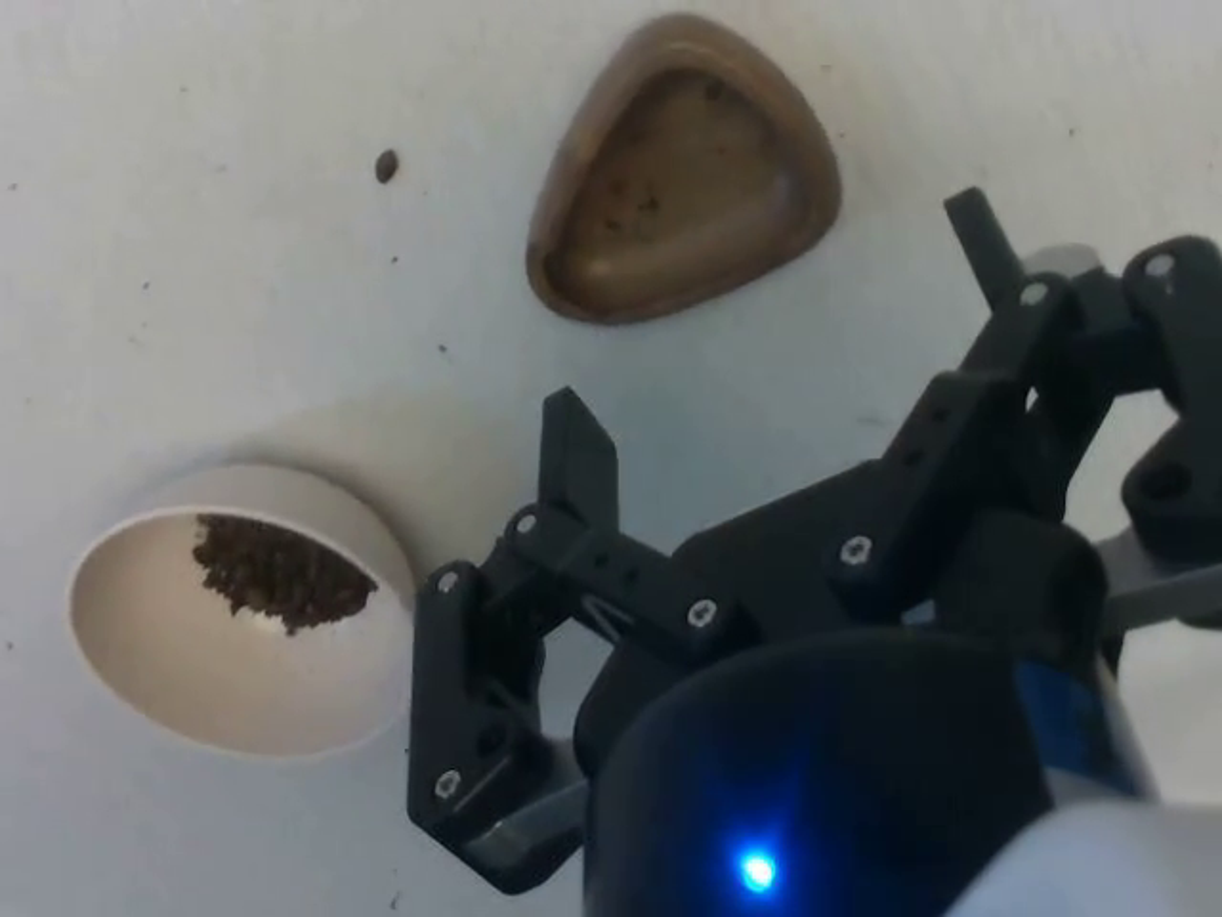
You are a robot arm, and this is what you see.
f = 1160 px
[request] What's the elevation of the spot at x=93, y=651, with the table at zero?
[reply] 55 millimeters
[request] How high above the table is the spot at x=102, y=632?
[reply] 48 millimeters
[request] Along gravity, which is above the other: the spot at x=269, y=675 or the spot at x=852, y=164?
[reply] The spot at x=269, y=675
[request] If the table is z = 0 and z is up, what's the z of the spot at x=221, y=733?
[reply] 52 millimeters
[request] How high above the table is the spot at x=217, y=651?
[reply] 25 millimeters
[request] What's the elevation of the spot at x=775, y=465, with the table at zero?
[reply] 0 millimeters
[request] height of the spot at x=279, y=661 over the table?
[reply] 22 millimeters
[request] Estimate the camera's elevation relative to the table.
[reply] 326 millimeters
